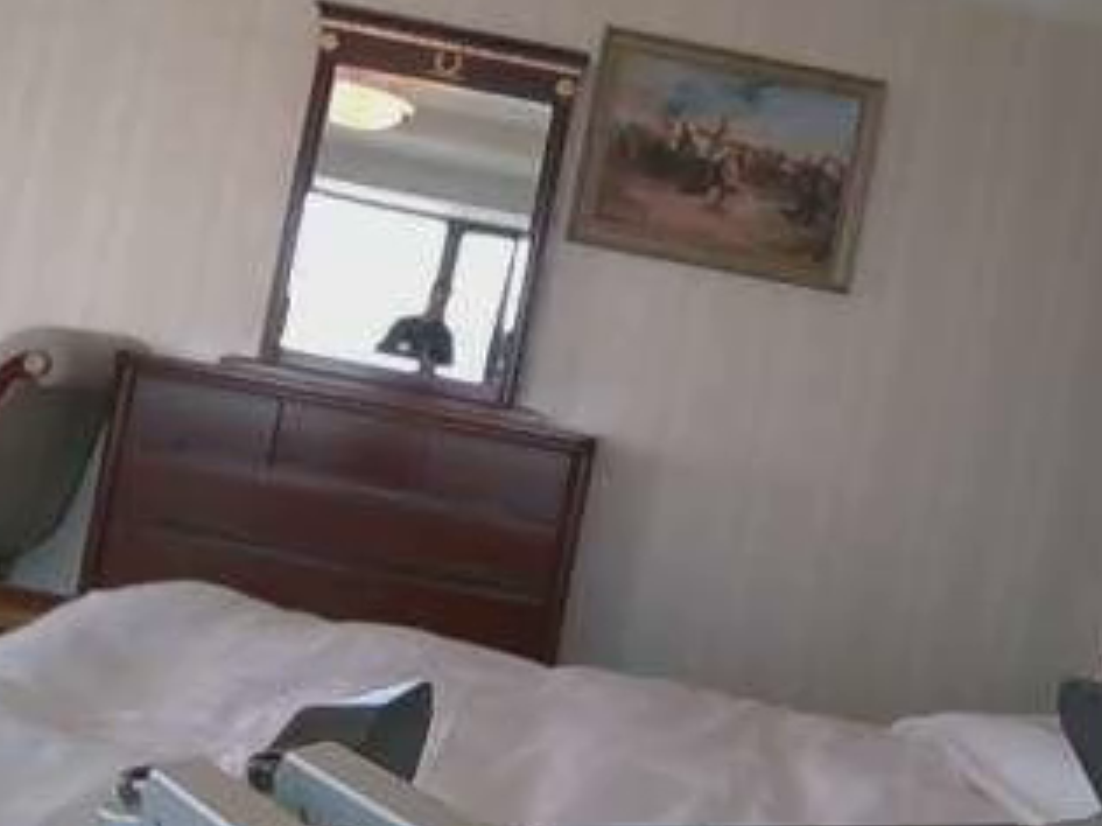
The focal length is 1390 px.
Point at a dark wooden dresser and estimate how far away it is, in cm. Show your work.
Position in the image: (344, 498)
Opposite edges: (101, 463), (574, 542)
Size in the image = √((574 − 101)² + (542 − 463)²) = 480 px
True size ≈ 109.5 cm
Depth = focal length × true size / size in the image = 1390 × 109.5 / 480 = 317.1 cm
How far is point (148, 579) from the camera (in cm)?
314.8
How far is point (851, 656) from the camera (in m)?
3.713
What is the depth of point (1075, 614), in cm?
375.8
